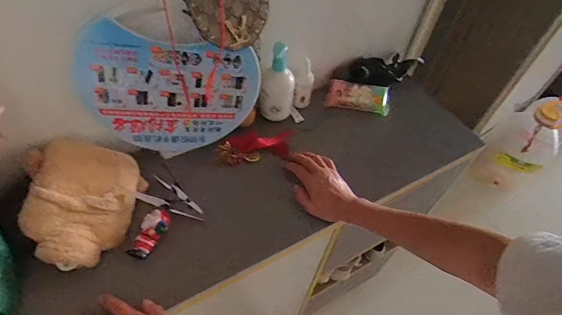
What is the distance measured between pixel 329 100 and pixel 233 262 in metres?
0.41

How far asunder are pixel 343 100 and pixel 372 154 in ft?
0.66

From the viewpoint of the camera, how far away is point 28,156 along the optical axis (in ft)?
1.82

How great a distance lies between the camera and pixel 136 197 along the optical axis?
0.60 metres

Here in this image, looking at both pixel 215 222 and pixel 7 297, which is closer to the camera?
pixel 7 297

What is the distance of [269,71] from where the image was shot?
0.67 metres

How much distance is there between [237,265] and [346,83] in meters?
0.47

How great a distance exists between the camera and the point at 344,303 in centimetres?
127.3

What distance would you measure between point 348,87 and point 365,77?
60 millimetres

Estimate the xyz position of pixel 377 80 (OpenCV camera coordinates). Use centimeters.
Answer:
(22.1, -17.8, 83.1)

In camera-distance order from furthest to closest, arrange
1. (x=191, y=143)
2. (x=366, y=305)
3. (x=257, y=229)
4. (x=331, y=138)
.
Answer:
(x=366, y=305)
(x=331, y=138)
(x=257, y=229)
(x=191, y=143)

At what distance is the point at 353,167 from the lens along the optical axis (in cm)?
96.3

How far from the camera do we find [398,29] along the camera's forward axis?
1146mm

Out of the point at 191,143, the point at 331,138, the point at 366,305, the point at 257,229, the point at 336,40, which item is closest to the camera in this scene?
the point at 191,143

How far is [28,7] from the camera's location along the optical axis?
0.50 metres

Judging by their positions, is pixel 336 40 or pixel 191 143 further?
pixel 336 40

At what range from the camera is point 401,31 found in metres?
1.12

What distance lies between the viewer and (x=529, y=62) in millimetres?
1723

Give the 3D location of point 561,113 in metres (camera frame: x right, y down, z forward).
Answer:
(1.237, -0.193, 1.595)

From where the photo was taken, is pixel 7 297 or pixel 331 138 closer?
pixel 7 297

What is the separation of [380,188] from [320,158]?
1.199 ft

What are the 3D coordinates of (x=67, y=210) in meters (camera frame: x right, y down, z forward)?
(-0.318, 0.080, 0.539)

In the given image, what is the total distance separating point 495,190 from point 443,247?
1765 millimetres
